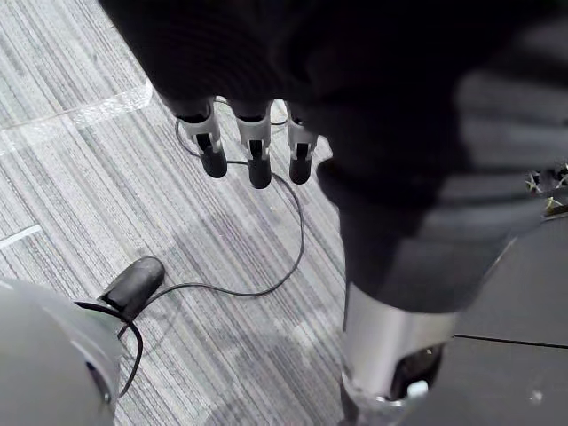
Seen from the camera, pixel (255, 232) lies at a depth of 672 mm.
Pixel (322, 297) and pixel (40, 339) sit about 620 mm from each other.
A string stretched from pixel (255, 232) to pixel (223, 378) would measure 325 mm.
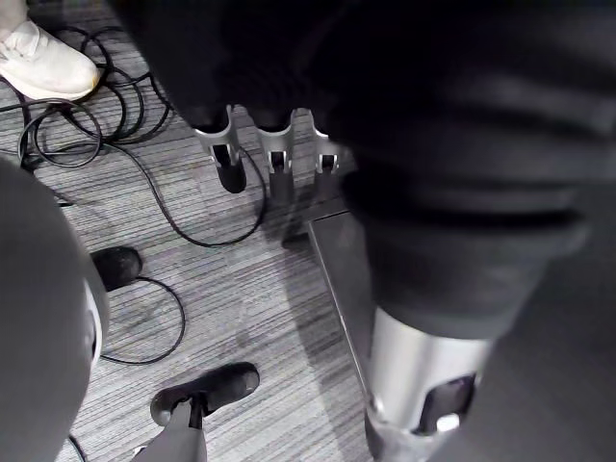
Seen from the camera, pixel (236, 166) lies at a depth of 168 mm.
Pixel (321, 152) and pixel (588, 343) sit about 171 mm from each other.
A string stretched from pixel (236, 166) to pixel (110, 192) would measure 455 mm.
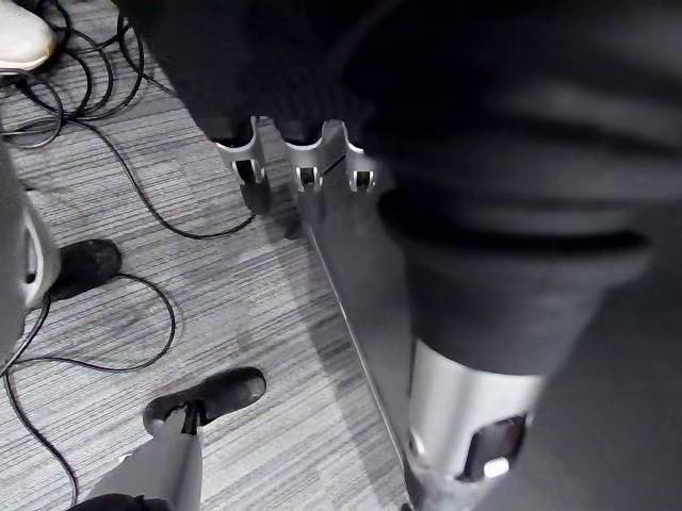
Seen from the camera, pixel (44, 48) lies at a depth of 433 mm.
Pixel (484, 168) and pixel (315, 424) sit about 675 mm from each other.
A string stretched from pixel (44, 48) to pixel (81, 29) would measure 72 mm.
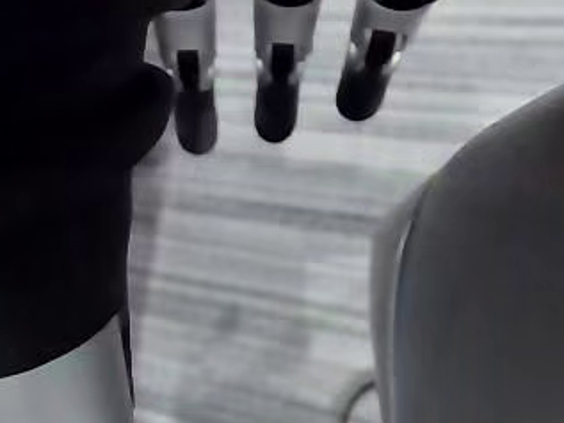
Seen from the camera, pixel (522, 135) lies at a depth of 151 mm.
Pixel (34, 349) and pixel (358, 262) sit about 523 mm from each other.
A string stretched from pixel (522, 130) to pixel (522, 135) would measure 5 mm.
